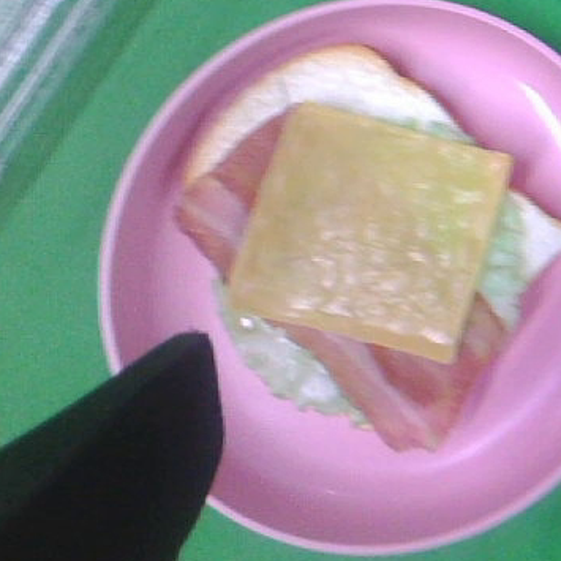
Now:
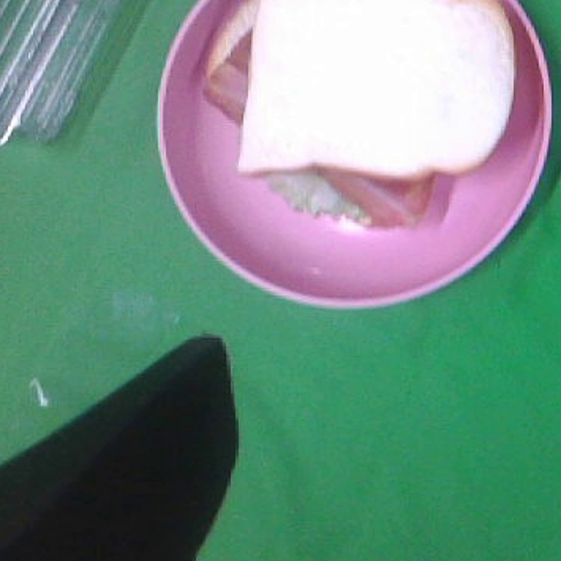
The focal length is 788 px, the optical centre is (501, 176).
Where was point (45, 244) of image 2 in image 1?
out of view
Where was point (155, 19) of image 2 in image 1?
[121, 83]
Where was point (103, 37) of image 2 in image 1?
[47, 98]
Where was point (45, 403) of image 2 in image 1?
out of view
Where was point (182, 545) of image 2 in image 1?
on the gripper
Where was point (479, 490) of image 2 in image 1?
out of view
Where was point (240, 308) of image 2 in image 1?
hidden
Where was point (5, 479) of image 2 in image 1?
on the gripper
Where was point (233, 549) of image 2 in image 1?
out of view
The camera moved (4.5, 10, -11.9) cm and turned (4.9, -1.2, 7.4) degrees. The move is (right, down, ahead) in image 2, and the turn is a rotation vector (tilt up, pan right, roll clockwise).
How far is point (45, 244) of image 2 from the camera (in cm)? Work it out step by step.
Same point in image 1: out of view, so can't triangulate
Depth ≈ 44.5 cm
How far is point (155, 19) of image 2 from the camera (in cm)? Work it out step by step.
Same point in image 1: (121, 83)
Lens distortion: small
Without the rotation = (121, 83) rotated by (-4.9, 1.2, -7.4) degrees = (138, 199)
Disparity in y = 199 - 19 = 180 px
Pixels from centre = 199 - 176 = 23 px
Depth = (focal length × move down - pixels from centre × move ahead) / disparity = (788 × 10 - 23 × (-11.9)) / 180 = (7880 - (-273.7)) / 180 = 8153.7 / 180 = 45.3 cm
